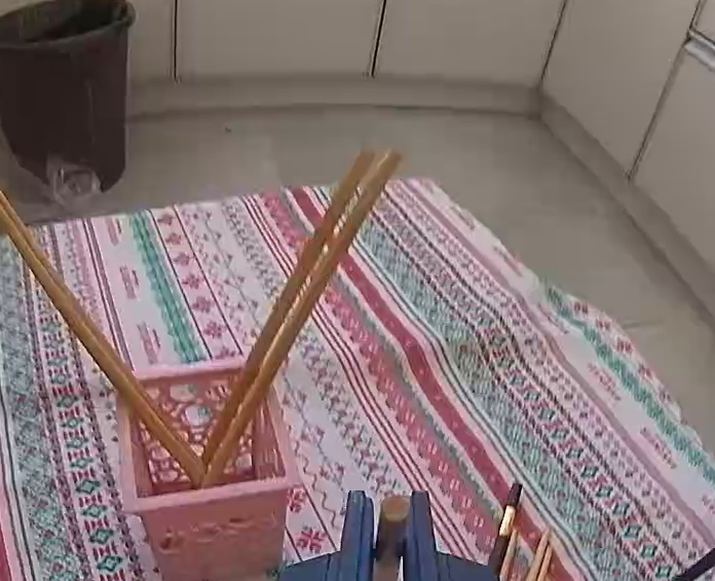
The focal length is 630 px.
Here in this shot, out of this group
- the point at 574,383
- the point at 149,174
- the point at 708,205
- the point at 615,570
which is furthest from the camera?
the point at 149,174

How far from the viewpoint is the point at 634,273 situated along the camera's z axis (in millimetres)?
1041

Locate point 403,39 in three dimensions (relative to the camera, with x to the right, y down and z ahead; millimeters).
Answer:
(88, -518, 1233)

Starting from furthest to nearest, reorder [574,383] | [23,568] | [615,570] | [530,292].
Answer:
1. [530,292]
2. [574,383]
3. [615,570]
4. [23,568]

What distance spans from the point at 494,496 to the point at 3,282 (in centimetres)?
41.7

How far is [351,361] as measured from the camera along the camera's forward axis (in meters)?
0.442

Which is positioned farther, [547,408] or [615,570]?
[547,408]

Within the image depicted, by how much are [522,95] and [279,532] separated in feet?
4.298

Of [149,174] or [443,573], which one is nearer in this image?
[443,573]

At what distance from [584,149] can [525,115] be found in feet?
0.690

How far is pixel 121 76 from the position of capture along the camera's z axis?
3.049 ft

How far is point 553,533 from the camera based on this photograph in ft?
1.188

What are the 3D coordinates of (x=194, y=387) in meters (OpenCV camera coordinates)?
(-0.081, 0.047, 0.305)

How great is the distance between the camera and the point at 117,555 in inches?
12.50

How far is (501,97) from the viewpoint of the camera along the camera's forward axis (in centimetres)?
138.5

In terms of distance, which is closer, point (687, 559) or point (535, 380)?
point (687, 559)

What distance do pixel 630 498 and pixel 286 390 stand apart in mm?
247

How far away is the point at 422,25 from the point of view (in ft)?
3.998

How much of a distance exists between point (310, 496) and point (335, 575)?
0.292 meters

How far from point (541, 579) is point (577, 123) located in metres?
1.138

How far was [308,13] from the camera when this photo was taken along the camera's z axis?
3.756 ft

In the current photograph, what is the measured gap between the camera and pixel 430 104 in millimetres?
1366

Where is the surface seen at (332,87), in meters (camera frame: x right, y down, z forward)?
(-0.055, -0.423, 1.277)
